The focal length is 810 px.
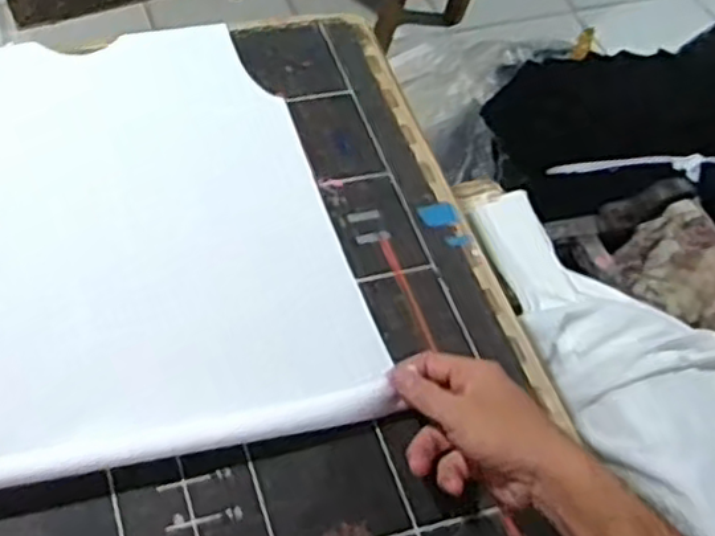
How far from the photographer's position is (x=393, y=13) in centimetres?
225.6

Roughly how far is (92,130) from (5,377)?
9.45 inches

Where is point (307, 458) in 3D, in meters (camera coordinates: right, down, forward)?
(-0.039, 0.138, 0.597)

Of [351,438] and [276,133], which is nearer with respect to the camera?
[351,438]

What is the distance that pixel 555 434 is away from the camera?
0.545 meters

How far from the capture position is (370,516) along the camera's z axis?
1.931 feet

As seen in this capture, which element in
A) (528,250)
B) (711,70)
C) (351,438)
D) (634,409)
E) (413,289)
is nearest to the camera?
(351,438)

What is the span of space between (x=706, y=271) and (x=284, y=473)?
2.037 feet

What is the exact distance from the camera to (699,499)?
796mm

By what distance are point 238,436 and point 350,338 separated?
0.405 feet

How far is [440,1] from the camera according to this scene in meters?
2.411

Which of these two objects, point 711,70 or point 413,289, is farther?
point 711,70

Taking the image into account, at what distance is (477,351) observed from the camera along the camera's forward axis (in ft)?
2.236

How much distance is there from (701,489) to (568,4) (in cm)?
208.0

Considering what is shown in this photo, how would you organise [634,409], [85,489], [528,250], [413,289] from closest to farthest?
[85,489]
[413,289]
[634,409]
[528,250]

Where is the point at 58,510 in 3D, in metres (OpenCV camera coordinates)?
(-0.207, 0.169, 0.536)

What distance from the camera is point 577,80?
175.6cm

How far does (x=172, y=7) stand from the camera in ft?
7.054

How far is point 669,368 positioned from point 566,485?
37.3 centimetres

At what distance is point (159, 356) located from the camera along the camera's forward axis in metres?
0.606

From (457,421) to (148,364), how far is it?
0.226m

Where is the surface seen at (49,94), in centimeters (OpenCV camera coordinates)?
(-28.1, -15.9, 69.4)

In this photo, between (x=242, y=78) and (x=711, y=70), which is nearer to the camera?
(x=242, y=78)
